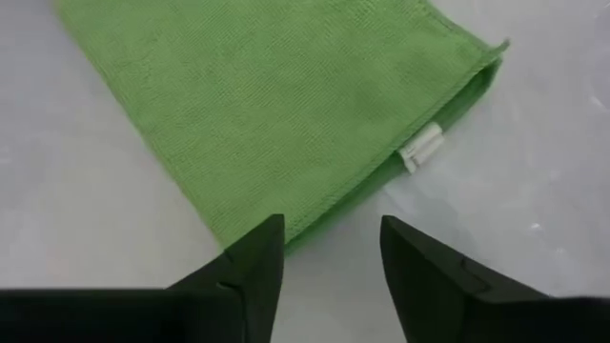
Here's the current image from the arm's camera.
(1) Any idea how far pixel 519,18 is from the small white tag at 422,147?
Solution: about 85 mm
(2) Pixel 358,318 — depth?
Solution: about 143 mm
(3) depth from camera for pixel 437,207
Solution: about 145 mm
(4) Depth estimate for the small white tag at 422,147, please.
Solution: about 142 mm
(5) what depth is pixel 519,18 at
Solution: about 153 mm
(6) Find out if pixel 518,115 is farther than 200 mm from the camera
Solution: no
